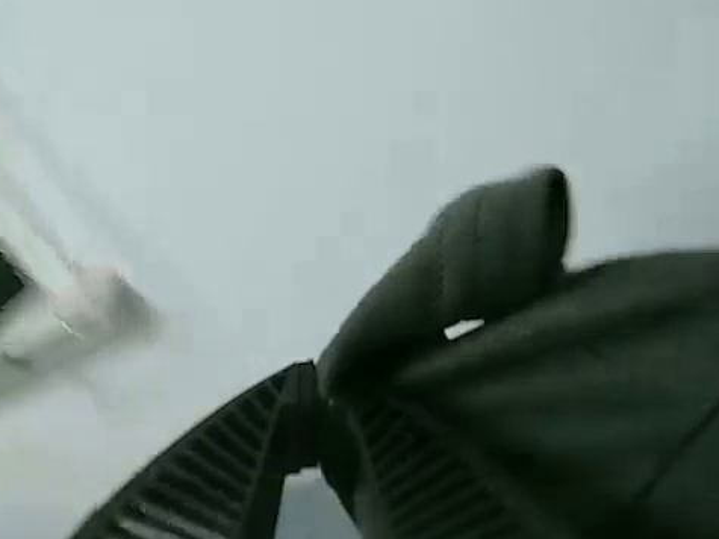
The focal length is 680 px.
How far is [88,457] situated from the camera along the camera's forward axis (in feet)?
2.03

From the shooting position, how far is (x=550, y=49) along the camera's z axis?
0.42m

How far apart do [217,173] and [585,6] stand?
26.2cm

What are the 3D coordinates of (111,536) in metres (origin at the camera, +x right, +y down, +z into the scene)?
(-0.031, 0.033, 0.086)

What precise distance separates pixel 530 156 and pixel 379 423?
1.248 feet

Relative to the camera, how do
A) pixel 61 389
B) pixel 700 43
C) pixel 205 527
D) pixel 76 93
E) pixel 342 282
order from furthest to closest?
pixel 61 389 > pixel 342 282 > pixel 76 93 > pixel 700 43 > pixel 205 527

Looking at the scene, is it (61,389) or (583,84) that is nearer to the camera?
(583,84)

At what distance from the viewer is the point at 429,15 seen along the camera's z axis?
42.0 cm

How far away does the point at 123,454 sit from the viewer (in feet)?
2.02

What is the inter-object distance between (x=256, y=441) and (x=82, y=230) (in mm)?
445

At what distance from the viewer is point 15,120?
1.539 feet

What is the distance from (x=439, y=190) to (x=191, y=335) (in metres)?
0.23

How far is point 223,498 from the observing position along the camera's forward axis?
9.4cm

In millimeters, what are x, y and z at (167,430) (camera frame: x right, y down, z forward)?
(-169, 141, 603)

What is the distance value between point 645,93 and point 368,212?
0.20m

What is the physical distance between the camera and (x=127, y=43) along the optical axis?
440mm

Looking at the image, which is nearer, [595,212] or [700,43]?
[700,43]

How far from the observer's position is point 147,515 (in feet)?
0.30

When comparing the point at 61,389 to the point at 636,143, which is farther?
the point at 61,389

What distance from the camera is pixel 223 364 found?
56.4cm

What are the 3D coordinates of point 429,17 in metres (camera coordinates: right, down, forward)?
(0.043, -0.156, 0.421)

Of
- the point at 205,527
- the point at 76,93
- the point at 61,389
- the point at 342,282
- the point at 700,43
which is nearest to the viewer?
the point at 205,527

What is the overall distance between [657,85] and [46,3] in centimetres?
38.9
